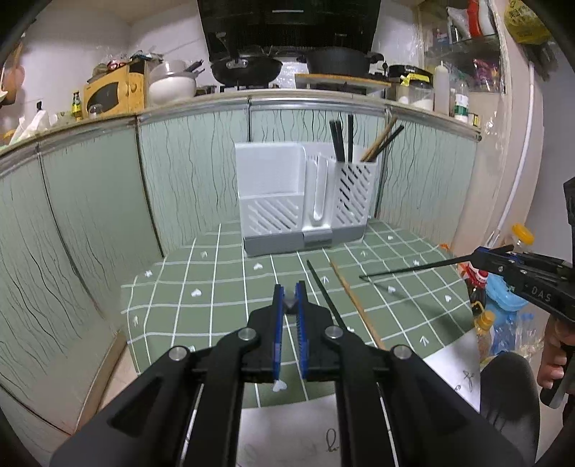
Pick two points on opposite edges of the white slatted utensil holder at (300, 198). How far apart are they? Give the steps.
Actual size ≈ 19.6 cm
Edges: (308, 142), (310, 247)
Apparent size = sqrt((310 - 308)^2 + (247 - 142)^2) = 105 px
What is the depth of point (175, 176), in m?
0.722
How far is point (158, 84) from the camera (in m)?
0.532
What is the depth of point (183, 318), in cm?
25.7
